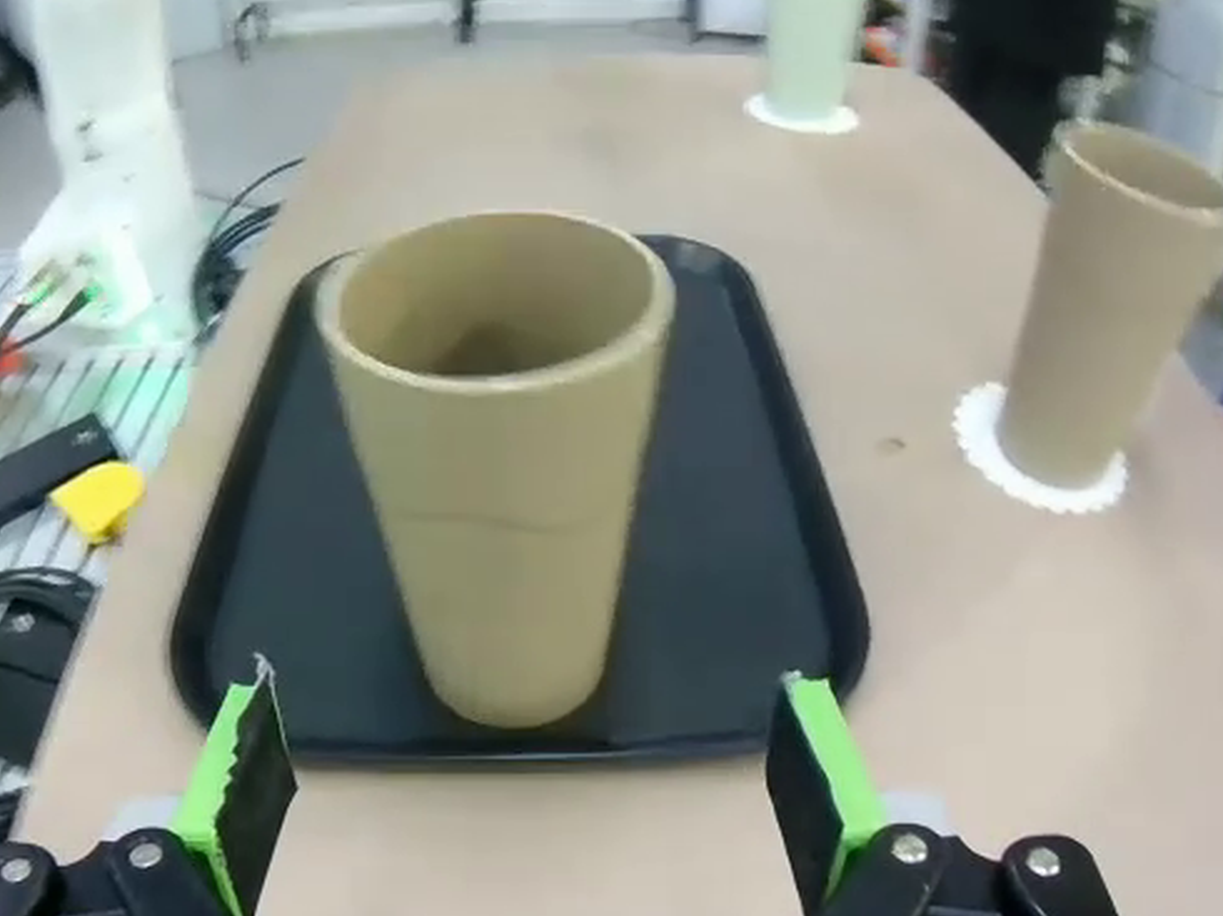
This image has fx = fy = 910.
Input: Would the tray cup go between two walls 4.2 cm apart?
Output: No.
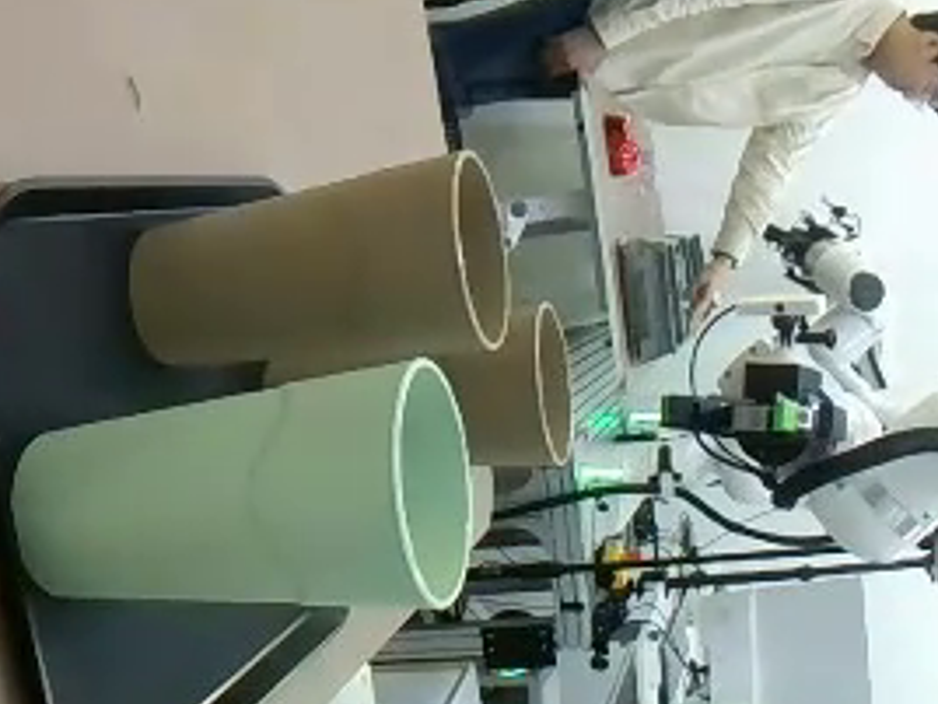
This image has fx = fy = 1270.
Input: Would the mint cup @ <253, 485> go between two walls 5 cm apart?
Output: No.
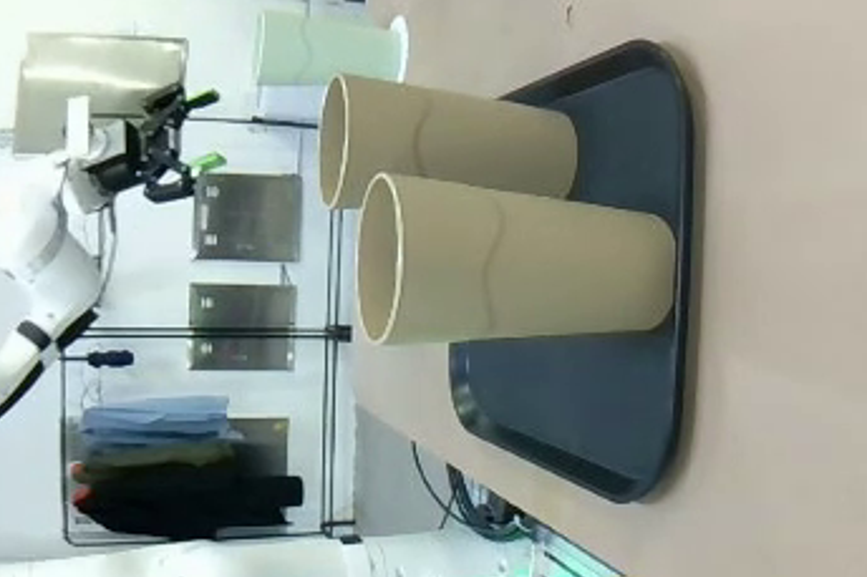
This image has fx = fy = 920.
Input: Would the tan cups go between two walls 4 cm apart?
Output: No.
